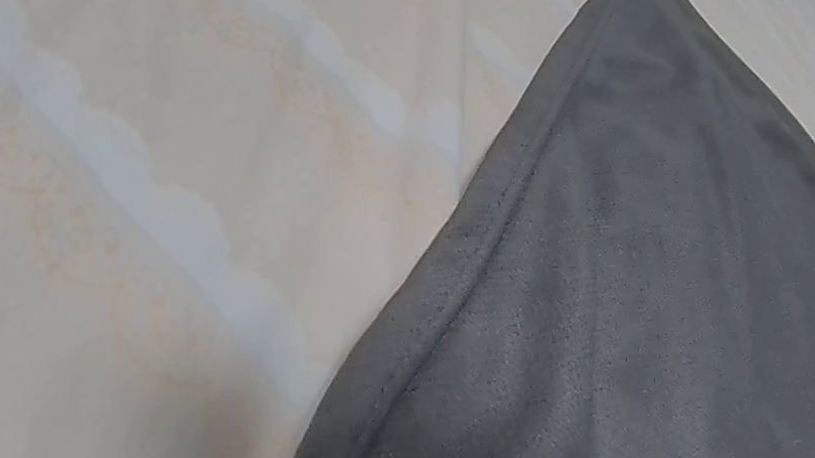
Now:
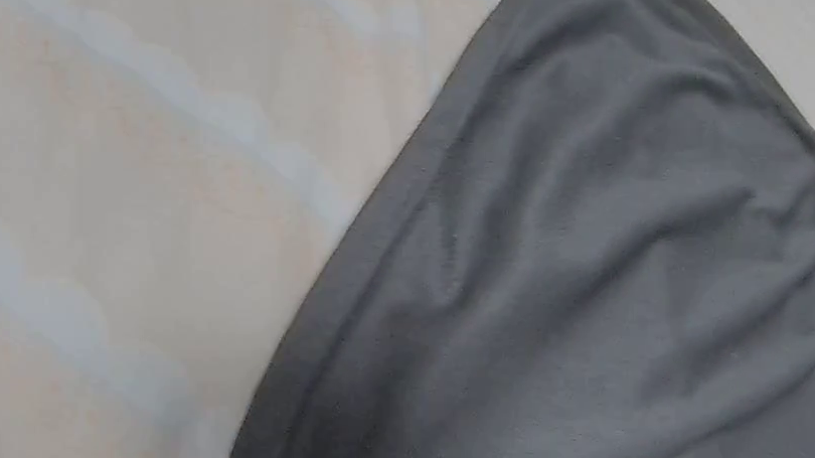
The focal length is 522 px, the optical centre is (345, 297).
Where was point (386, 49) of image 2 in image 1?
[409, 160]
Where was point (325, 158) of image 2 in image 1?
[294, 302]
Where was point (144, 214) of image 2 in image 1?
[31, 348]
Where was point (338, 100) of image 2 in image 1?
[330, 221]
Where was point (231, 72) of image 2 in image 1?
[196, 163]
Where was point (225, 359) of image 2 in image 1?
out of view
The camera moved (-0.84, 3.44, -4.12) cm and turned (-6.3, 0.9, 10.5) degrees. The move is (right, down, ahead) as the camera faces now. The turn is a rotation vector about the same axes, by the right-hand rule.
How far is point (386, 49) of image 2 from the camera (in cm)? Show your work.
In image 1: (409, 160)
Lens distortion: too large to triangulate
Estimated depth ≈ 18.4 cm
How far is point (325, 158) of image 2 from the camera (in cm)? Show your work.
In image 1: (294, 302)
Lens distortion: small
With the camera's turn undone = (294, 302) rotated by (6.3, -0.9, -10.5) degrees = (282, 255)
Disparity in y = 255 − 158 = 97 px
Pixels from centre = 255 − 297 = -42 px
Depth = (focal length × move down − pixels from centre × move ahead) / disparity = (522 × 3.44 − (-42) × (-4.12)) / 97 = (1795.68 − 173.04) / 97 = 1622.64 / 97 = 16.7 cm
